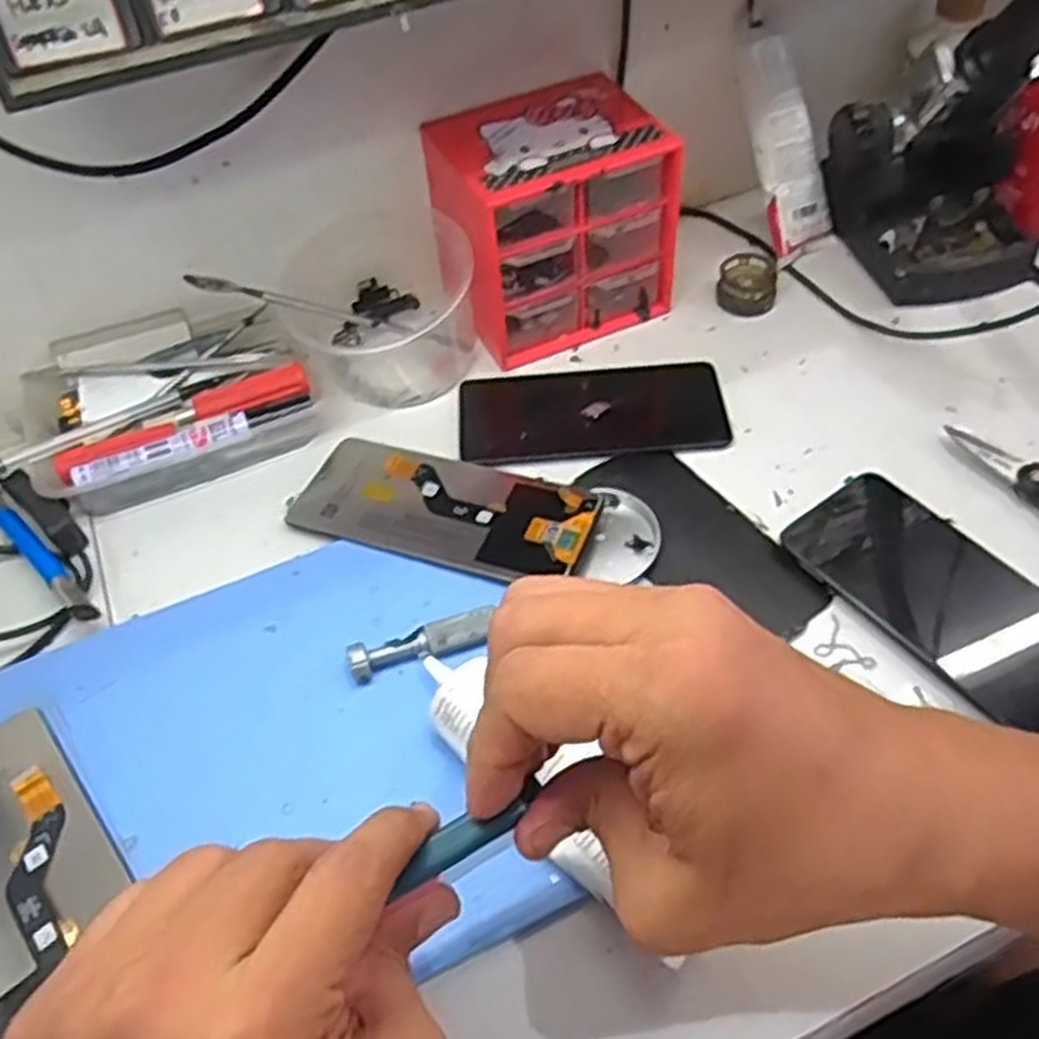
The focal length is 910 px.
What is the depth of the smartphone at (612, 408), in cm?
54.8
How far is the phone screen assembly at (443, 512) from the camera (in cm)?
49.8
